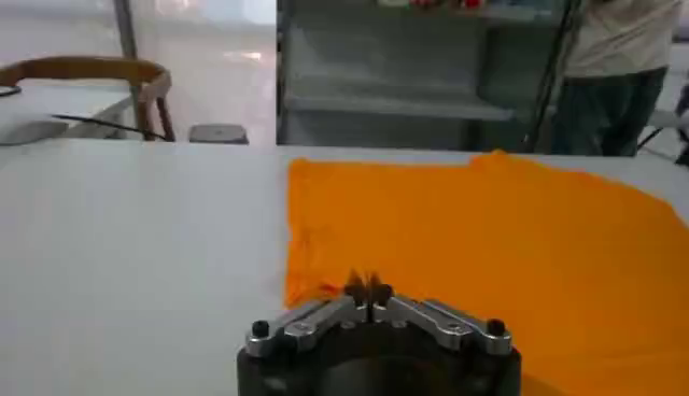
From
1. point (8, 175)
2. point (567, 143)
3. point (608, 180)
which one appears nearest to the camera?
point (8, 175)

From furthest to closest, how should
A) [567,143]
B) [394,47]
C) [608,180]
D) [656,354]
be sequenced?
1. [394,47]
2. [567,143]
3. [608,180]
4. [656,354]

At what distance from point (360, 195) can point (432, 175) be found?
148 millimetres

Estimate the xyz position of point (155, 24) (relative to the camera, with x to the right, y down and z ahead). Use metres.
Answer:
(-0.869, -0.815, 1.609)

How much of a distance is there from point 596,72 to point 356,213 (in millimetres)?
1226

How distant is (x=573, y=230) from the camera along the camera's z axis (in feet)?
1.451

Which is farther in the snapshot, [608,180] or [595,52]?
[595,52]

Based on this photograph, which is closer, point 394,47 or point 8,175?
point 8,175

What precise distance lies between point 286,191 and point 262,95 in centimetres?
146.0

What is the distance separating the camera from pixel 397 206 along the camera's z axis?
464mm

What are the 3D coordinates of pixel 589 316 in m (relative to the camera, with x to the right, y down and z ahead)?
(0.213, 0.100, 0.308)

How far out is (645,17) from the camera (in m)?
1.106

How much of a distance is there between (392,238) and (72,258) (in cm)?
30.9

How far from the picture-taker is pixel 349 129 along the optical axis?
5.569ft

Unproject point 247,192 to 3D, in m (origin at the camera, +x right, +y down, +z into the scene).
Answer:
(-0.129, -0.014, 0.464)

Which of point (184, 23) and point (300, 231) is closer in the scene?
point (300, 231)

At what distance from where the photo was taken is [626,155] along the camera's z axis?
1327 millimetres

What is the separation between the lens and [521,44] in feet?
4.579

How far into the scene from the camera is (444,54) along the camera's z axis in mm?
1615

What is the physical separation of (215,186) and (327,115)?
124.8 centimetres

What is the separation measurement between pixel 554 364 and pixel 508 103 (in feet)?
4.691

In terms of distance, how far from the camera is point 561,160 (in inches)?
27.34

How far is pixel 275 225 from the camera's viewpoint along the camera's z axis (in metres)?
0.398
